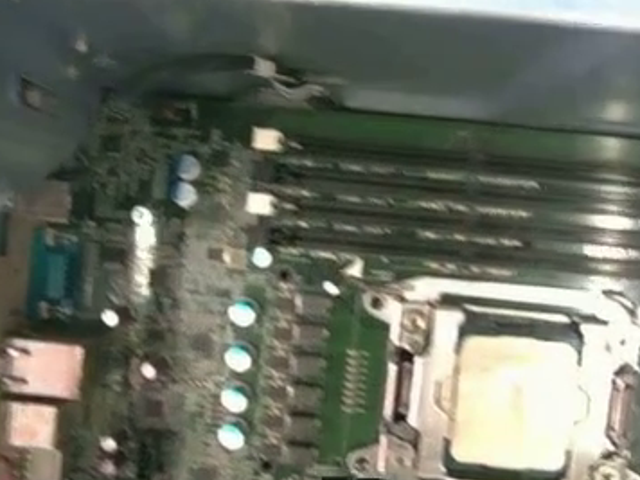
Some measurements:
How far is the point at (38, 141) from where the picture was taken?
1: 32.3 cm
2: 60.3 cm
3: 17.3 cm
3
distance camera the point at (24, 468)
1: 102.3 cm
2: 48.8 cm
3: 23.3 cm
3
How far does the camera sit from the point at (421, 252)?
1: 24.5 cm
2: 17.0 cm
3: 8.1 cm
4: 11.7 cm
1
